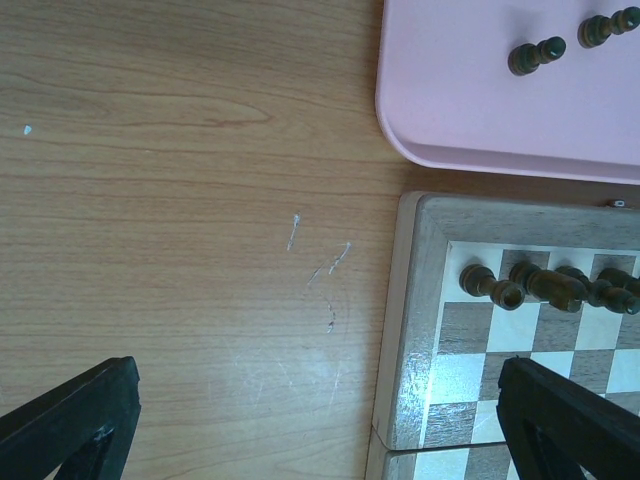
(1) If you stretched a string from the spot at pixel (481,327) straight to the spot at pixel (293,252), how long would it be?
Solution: Straight line: 11.2 centimetres.
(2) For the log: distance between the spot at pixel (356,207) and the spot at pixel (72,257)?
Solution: Straight line: 14.3 centimetres.
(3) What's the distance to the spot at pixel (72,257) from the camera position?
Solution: I'd estimate 18.6 centimetres.
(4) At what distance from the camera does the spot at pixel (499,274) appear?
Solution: Its depth is about 21.1 centimetres.
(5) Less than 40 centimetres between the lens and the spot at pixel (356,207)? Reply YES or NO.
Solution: YES
